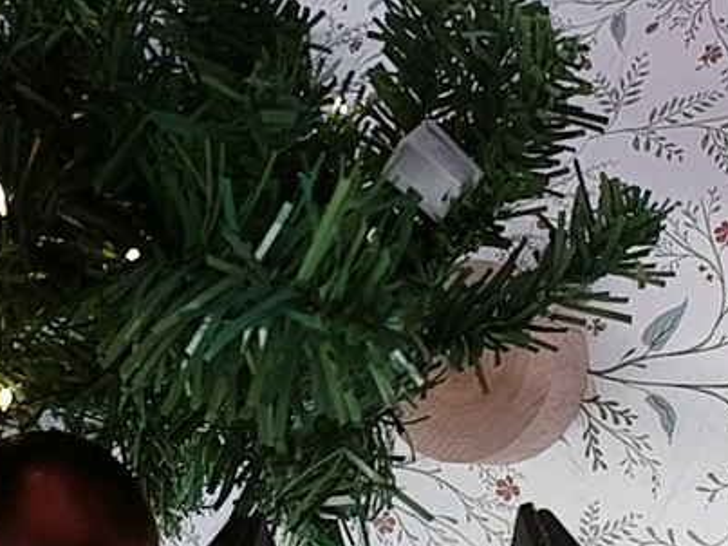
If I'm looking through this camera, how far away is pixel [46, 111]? Depth: 11.8 centimetres.
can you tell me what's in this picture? green artificial christmas tree branches with small lights sit over a white floral-patterned surface, with a small translucent whitish block among the branches, a round light wooden piece beneath them, and a dark rounded object in the bottom left corner.
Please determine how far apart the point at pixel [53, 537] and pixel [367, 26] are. ~51.7 centimetres
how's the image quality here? it's a bit soft and grainy, with the left side darker than the right.
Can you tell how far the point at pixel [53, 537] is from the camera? The point at pixel [53, 537] sits about 10.1 centimetres away.
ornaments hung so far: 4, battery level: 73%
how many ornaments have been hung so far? 4 ornaments have been hung so far.
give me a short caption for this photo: artificial christmas tree branches over a floral-patterned surface.
